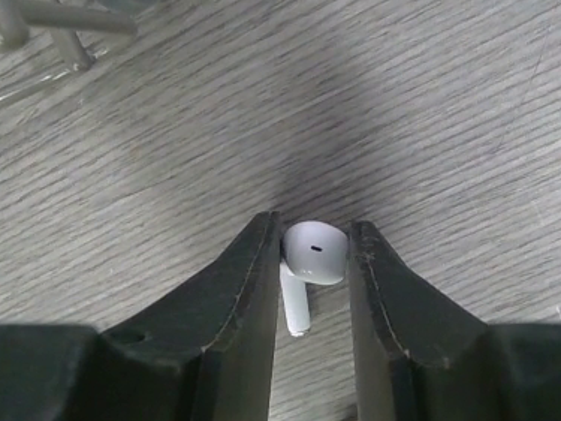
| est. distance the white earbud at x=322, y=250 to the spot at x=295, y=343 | 0.033 metres |
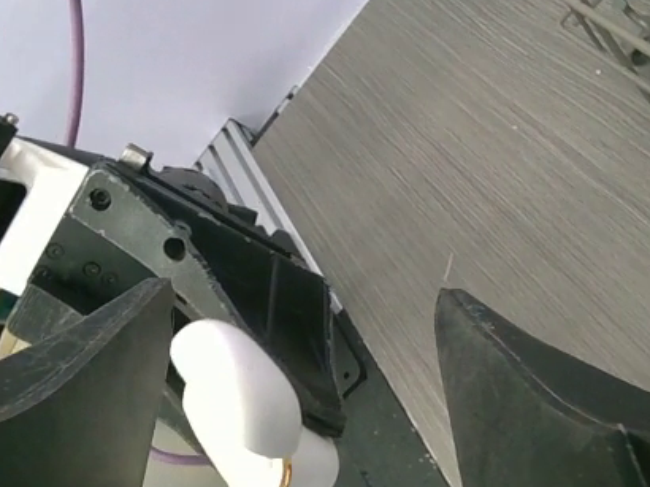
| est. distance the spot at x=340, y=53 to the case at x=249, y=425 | 0.585 metres |
